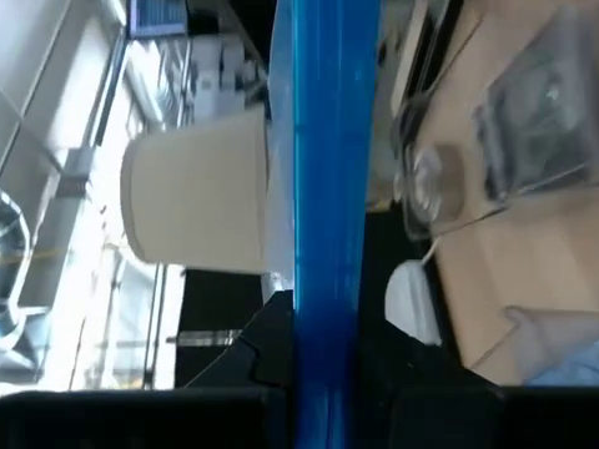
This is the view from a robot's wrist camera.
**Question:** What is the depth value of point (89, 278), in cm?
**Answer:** 313.2 cm

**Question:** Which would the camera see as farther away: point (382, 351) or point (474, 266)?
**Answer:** Point (474, 266)

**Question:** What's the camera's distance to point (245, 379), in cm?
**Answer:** 6.0 cm

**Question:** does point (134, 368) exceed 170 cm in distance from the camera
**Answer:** Yes

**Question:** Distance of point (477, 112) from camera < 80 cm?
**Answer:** Yes

